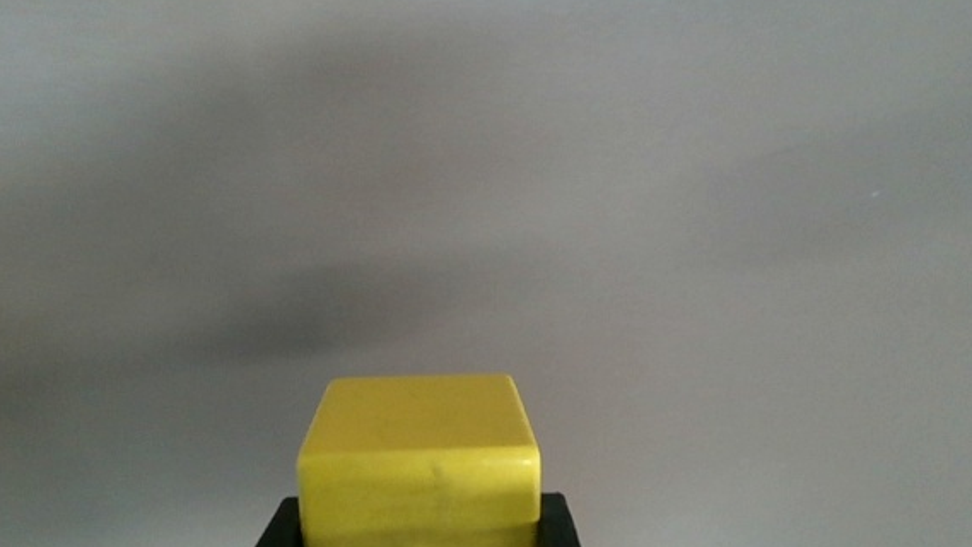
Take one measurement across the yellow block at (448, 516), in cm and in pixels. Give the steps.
Real size ~ 4.8 cm
Endpoints: (301, 521), (538, 514)
Size in pixels = sqrt((538 - 301)**2 + (521 - 514)**2) = 237 px
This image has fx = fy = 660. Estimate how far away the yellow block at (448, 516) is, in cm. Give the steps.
Depth = focal length * real size / size in pixels = 660 * 4.8 / 237 = 13.4 cm
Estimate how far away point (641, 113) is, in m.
0.312
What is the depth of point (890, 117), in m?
0.313
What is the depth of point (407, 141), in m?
0.318
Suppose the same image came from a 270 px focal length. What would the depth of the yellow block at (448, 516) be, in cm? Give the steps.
Depth = focal length * real size / size in pixels = 270 * 4.8 / 237 = 5.5 cm
